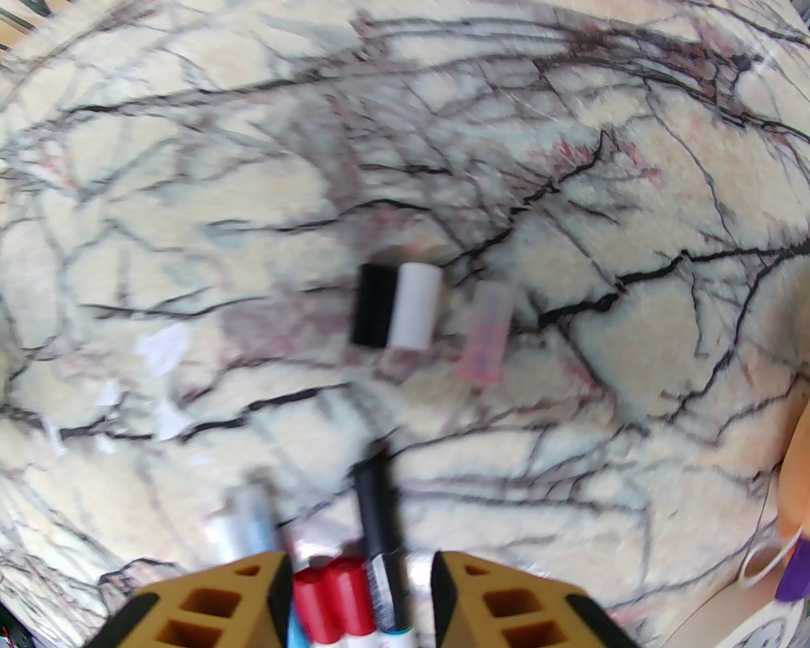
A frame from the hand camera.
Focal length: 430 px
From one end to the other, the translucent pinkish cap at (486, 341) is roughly 4 cm.
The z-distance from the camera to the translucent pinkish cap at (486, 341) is 16 cm.
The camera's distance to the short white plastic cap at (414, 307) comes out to 15 cm.
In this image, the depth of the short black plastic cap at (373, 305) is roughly 16 cm.
